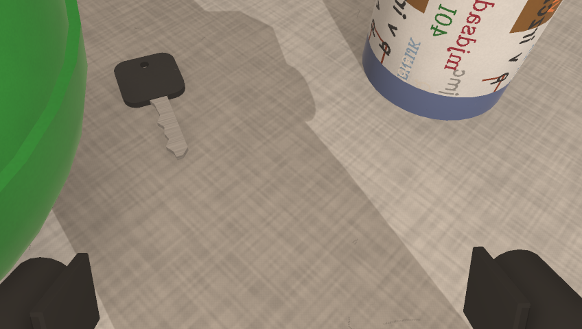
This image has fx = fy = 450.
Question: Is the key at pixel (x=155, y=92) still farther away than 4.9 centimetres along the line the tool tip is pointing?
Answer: Yep.

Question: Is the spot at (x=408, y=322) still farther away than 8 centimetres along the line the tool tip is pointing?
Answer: Nope.

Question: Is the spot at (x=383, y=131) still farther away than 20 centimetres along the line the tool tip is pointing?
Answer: Nope.

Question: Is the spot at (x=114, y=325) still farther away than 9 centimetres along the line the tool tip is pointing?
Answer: Nope.

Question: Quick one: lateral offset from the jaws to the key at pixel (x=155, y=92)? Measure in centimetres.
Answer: Seen from the wrist camera, the key at pixel (x=155, y=92) is offset from the fingertips by 5 centimetres to the left.

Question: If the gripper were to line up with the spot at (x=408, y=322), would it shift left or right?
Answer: Measured against the claw, the spot at (x=408, y=322) lies right.

